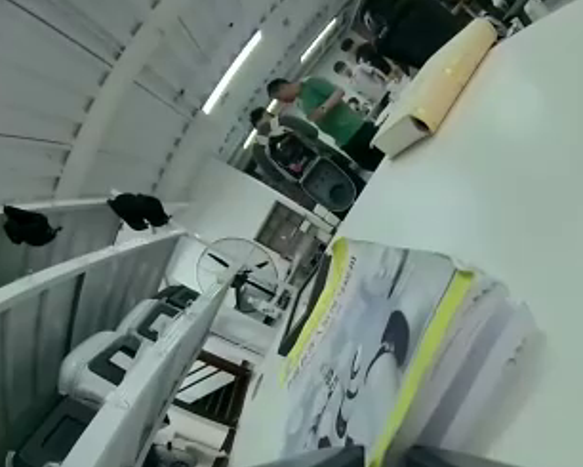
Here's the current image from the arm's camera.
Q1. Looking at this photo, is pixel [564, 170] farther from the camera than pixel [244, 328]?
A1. No.

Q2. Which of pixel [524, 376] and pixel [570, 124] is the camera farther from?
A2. Pixel [570, 124], by depth.

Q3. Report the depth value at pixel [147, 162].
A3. It's roughly 363.2 cm from the lens.

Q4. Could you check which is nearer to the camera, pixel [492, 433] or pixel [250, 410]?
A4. Pixel [492, 433], I think.

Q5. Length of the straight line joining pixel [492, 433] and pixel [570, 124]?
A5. Close to 16.9 cm.

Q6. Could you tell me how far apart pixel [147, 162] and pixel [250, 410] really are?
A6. Around 375.2 cm, point to point.

